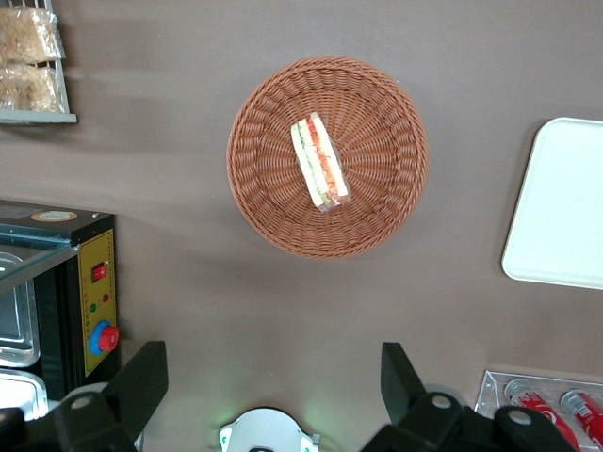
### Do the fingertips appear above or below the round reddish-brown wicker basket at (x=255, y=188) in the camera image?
below

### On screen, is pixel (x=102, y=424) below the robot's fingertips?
yes

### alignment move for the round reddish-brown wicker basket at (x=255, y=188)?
left: 6 centimetres, up: 5 centimetres

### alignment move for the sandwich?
right: 4 centimetres, up: 9 centimetres

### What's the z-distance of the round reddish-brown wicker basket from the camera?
58 centimetres

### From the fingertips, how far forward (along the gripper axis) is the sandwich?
35 centimetres

